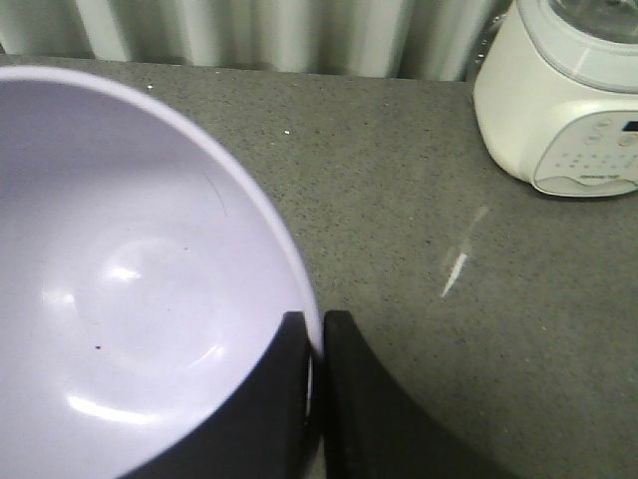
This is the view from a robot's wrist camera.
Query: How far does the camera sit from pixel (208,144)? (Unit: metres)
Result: 0.122 metres
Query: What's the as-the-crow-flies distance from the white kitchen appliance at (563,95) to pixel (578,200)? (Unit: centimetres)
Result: 17.3 centimetres
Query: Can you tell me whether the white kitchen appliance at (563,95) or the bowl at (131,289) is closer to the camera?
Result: the bowl
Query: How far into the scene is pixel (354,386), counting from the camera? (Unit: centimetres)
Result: 8.3 centimetres
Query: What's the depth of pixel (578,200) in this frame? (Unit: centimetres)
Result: 60.5 centimetres
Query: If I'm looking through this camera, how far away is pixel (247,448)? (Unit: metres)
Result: 0.065 metres
